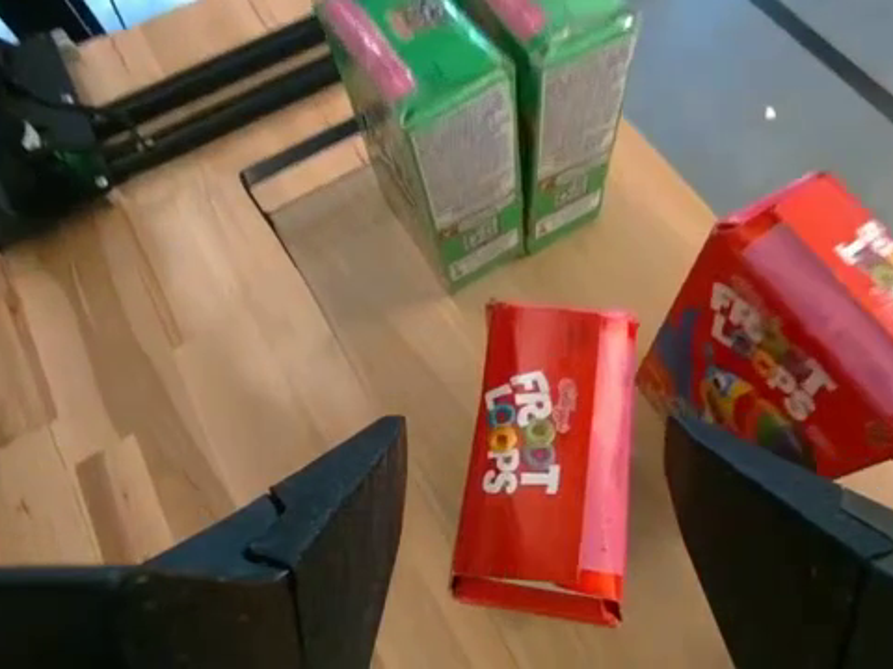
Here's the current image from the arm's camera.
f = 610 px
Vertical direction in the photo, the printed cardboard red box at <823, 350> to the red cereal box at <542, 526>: down.
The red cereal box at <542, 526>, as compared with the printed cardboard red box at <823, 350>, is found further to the left in the image.
